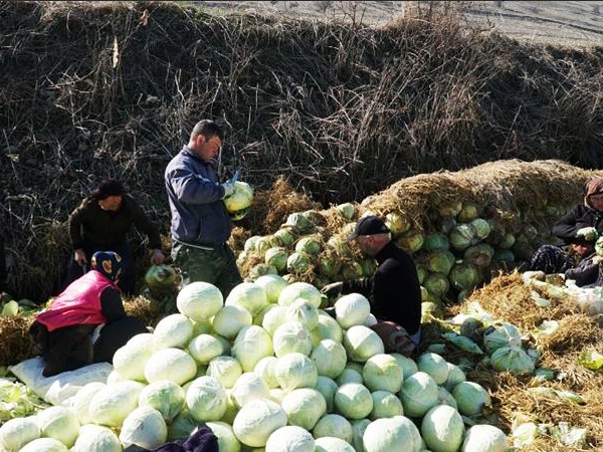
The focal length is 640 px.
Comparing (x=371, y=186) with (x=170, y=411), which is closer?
(x=170, y=411)

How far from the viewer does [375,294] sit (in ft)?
17.9

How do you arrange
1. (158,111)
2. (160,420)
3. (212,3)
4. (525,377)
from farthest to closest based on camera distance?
(212,3), (158,111), (525,377), (160,420)

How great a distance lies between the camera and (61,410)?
4.04 m

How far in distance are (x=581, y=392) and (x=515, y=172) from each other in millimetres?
3765

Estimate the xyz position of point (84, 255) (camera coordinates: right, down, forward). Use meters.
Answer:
(-2.17, 0.30, 6.42)

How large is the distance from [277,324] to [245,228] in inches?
130

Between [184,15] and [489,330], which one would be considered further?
[184,15]

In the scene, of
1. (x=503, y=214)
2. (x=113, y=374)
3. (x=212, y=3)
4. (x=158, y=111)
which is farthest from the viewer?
(x=212, y=3)

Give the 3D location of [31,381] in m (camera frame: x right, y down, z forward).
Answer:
(-2.17, 1.25, 5.14)

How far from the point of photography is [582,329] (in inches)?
227

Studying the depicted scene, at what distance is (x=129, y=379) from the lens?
4.36 m

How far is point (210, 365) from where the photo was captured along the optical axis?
4.33 m

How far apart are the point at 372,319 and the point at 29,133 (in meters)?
5.87

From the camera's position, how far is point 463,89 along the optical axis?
10585mm

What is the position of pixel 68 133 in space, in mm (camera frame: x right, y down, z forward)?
(-3204, -1280, 8832)

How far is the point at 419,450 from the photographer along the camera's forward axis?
414cm

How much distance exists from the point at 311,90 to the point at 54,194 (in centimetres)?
444

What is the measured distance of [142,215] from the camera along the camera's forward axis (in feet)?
21.2

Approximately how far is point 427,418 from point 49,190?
18.8 feet

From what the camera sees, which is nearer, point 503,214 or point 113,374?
point 113,374

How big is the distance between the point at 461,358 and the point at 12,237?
5.27 metres

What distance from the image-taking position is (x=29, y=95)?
30.2 feet
